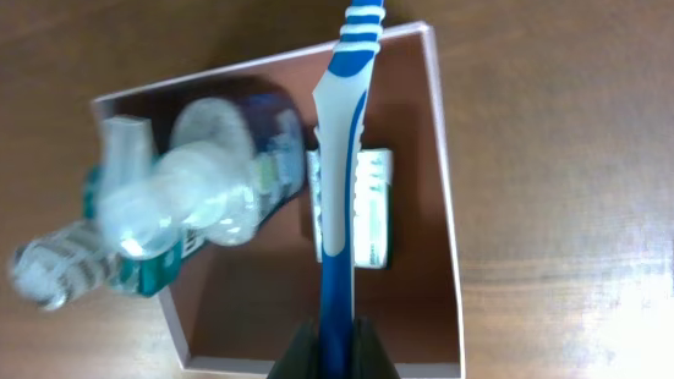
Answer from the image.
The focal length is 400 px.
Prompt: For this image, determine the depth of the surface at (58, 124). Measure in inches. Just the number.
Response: 13.9

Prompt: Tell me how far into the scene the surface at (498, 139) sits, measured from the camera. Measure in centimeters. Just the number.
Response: 26.9

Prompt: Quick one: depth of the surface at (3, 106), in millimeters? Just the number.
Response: 363

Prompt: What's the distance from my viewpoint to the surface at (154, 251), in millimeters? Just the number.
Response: 159

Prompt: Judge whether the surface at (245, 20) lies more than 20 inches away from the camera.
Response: Nope

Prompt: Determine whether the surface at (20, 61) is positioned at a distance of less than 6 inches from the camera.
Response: Nope

